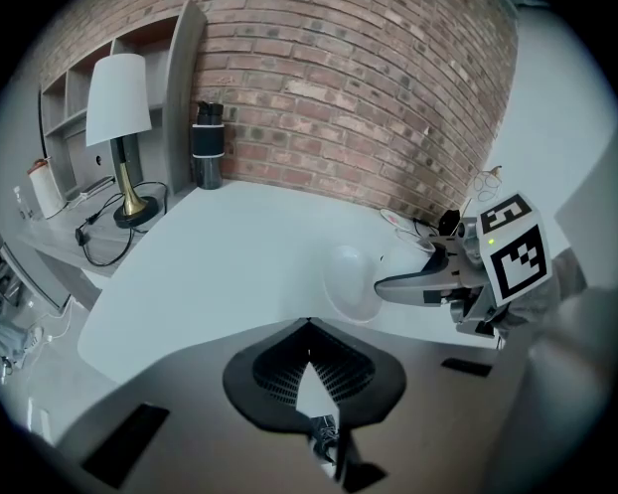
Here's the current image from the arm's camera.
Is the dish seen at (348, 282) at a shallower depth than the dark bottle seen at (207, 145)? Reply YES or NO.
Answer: YES
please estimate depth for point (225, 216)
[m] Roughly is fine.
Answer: The camera is 0.32 metres from point (225, 216).
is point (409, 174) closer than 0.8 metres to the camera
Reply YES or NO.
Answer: YES
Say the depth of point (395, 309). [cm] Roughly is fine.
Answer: Depth: 24 centimetres.
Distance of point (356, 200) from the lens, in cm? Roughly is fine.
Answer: Approximately 60 centimetres.
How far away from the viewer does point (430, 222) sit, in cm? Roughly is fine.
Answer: Around 72 centimetres.
